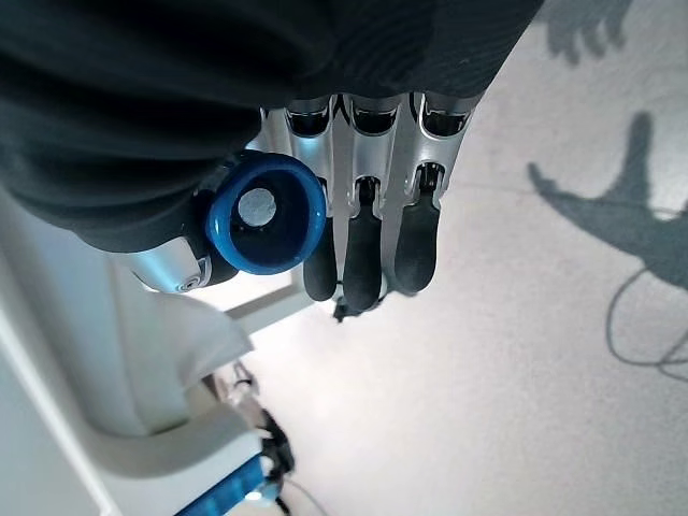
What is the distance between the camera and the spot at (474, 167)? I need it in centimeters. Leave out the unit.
49.8
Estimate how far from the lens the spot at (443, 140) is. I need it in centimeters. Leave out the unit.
12.1
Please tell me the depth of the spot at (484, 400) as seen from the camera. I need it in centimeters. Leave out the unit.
61.9
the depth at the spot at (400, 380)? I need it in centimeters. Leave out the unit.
75.1
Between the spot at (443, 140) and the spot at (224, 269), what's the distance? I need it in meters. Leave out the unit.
0.088
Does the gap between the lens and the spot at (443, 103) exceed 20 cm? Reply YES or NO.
NO.
